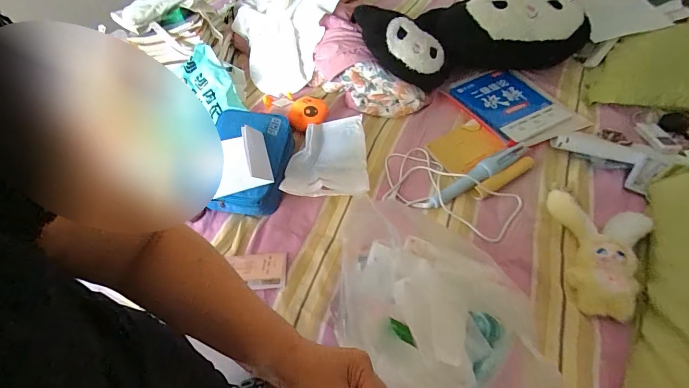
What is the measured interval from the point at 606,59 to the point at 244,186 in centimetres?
119.8

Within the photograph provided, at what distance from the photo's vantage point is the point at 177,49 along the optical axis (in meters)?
1.19

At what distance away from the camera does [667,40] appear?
105.6 centimetres

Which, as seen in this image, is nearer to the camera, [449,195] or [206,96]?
[449,195]

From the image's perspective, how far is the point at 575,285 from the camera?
2.204 ft

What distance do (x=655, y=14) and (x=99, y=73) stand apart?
1.93 metres

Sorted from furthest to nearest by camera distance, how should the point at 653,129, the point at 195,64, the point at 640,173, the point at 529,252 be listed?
the point at 195,64, the point at 653,129, the point at 640,173, the point at 529,252

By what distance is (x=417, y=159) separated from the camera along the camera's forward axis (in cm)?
93.2

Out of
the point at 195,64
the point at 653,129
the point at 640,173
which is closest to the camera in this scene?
the point at 640,173

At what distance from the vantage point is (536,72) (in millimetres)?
1152

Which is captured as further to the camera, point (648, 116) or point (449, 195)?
point (648, 116)

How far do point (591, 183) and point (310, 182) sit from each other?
0.69 metres

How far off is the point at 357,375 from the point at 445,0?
175.1 centimetres

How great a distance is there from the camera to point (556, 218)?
0.77 m

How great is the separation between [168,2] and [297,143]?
2.587 ft

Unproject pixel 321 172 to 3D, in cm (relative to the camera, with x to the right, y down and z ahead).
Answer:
(-6.4, -5.8, 94.4)

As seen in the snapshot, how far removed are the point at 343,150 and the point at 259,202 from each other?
0.30 meters

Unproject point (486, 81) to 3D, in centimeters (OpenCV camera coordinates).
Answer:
(47.3, -37.6, 114.5)

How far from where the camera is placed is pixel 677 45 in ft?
3.37

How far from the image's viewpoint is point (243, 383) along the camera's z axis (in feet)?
3.52

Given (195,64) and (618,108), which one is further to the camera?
(195,64)

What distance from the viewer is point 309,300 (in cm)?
72.2

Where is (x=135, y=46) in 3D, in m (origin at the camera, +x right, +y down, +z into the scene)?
(-0.759, -0.536, 1.245)
